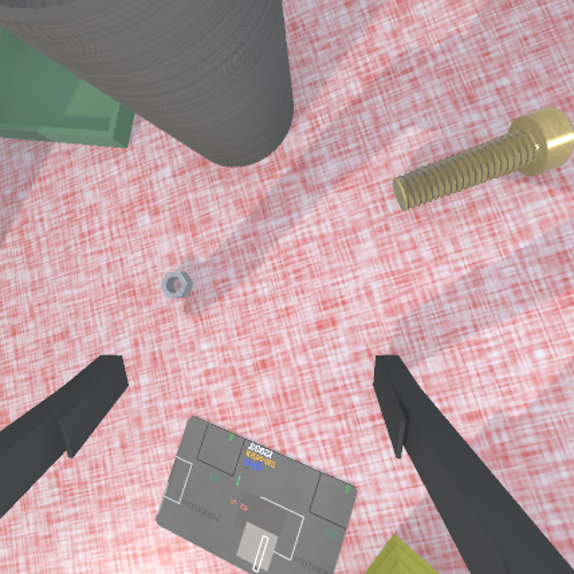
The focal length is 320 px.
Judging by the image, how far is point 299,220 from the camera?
0.510ft

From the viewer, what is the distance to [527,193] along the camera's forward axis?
0.133m

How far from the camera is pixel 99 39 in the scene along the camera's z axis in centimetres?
7.0

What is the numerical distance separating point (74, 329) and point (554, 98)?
0.265m

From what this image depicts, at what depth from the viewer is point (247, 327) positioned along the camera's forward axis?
0.159 m

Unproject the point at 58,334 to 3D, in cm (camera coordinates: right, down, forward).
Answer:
(-12.6, 2.5, 18.2)

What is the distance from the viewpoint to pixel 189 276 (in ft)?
0.547

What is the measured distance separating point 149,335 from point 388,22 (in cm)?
20.2

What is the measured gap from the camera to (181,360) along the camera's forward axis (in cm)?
16.5

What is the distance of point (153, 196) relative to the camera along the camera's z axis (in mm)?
174

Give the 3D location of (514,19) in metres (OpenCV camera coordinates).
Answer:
(0.107, -0.127, 0.137)

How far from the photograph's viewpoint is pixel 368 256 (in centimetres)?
14.7
